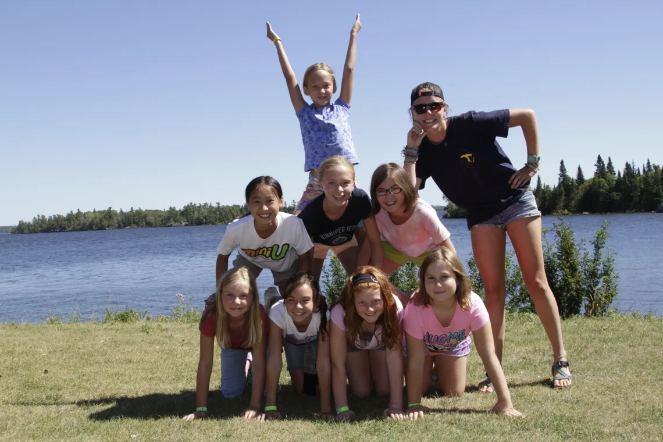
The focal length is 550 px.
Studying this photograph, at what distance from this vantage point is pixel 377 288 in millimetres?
4402

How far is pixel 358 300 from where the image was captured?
4.41 m

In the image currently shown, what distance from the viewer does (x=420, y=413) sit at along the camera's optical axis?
4180mm

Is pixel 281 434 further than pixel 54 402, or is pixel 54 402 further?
pixel 54 402

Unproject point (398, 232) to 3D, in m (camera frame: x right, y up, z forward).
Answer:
(0.62, -0.10, 5.09)

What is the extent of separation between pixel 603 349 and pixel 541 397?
6.62ft

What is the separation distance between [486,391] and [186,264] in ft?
102

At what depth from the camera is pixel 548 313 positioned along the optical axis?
5.02 m

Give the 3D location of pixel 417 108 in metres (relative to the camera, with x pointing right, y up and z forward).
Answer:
(0.76, 0.99, 4.89)

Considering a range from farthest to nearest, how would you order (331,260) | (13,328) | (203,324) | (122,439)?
1. (331,260)
2. (13,328)
3. (203,324)
4. (122,439)

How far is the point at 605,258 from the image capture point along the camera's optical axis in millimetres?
10922

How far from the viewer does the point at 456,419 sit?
411 centimetres

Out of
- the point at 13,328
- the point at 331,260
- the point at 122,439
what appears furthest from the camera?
the point at 331,260

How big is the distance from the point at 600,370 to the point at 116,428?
4.37 m

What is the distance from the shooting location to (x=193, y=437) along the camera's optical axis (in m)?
3.95

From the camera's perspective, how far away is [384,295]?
4.48m

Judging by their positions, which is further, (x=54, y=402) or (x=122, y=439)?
(x=54, y=402)

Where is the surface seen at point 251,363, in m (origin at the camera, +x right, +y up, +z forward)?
(-0.81, -1.45, 5.64)

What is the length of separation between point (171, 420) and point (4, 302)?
770 inches

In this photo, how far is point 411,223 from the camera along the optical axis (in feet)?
16.4

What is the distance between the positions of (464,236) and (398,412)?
1605 inches

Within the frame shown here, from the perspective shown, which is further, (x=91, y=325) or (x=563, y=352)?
(x=91, y=325)

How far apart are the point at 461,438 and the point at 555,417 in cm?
84
